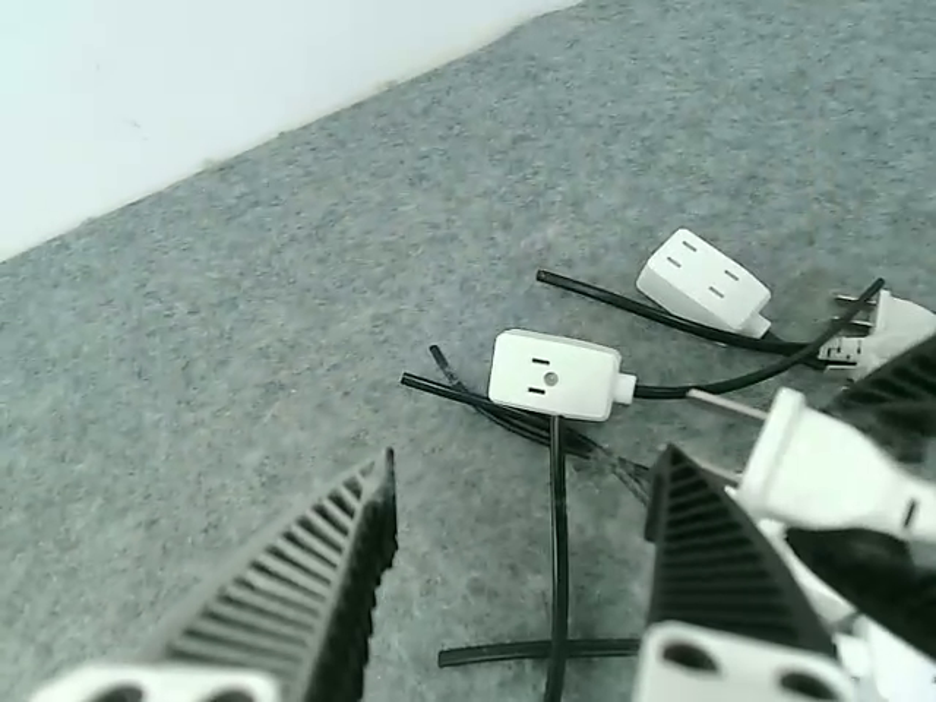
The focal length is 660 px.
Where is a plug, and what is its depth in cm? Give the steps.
Pixel: (691, 278)
Edge pixels: (654, 254), (767, 330)
Apparent size = sqrt((767 - 654)^2 + (330 - 254)^2) = 136 px
Actual size ≈ 5.7 cm
Depth = focal length * actual size / apparent size = 660 * 5.7 / 136 = 27.7 cm
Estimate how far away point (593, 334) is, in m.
0.297
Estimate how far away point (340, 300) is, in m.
0.327
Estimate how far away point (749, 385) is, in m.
0.272
